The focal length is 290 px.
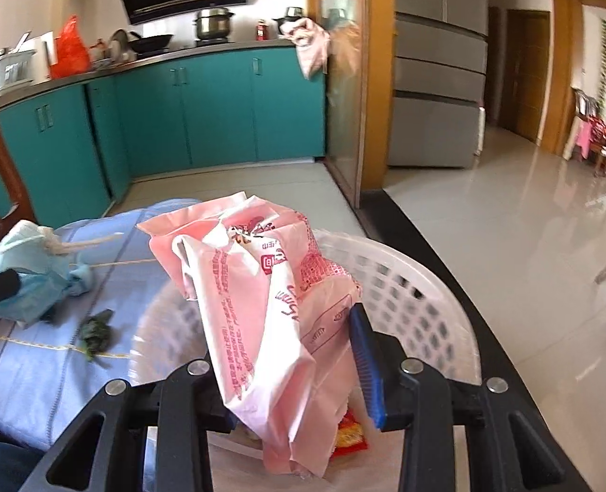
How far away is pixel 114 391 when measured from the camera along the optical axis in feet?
0.199

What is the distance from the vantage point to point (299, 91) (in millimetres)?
1494

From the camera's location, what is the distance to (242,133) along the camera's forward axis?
62.78 inches

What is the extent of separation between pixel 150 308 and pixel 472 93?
6.581ft

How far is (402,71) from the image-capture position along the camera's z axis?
133.8 cm

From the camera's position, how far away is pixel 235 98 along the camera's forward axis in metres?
1.460

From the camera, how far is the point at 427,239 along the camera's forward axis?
115.1 centimetres

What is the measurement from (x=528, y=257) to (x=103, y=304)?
4.876 ft

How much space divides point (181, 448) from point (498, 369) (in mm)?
814

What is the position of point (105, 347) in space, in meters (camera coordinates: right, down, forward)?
(-0.209, 0.108, 0.241)

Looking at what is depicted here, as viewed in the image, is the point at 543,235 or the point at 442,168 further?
the point at 442,168

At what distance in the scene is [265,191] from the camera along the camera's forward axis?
1483mm

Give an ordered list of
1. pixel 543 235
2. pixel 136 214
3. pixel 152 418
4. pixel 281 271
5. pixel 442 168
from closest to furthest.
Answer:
pixel 152 418 → pixel 281 271 → pixel 136 214 → pixel 543 235 → pixel 442 168

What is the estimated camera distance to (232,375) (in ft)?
0.244

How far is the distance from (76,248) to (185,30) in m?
1.891

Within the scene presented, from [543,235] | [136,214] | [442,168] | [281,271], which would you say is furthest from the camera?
[442,168]

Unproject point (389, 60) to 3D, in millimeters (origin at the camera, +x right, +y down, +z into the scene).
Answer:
(380, -818, 1048)

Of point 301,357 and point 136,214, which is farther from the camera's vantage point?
point 136,214

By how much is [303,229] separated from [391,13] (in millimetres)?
1332

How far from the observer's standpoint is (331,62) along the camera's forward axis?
138.3 cm

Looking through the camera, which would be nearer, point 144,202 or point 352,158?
point 352,158

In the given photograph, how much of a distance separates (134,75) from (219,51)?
515mm

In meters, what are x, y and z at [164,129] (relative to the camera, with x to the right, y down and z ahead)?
(-0.825, -0.683, 1.477)
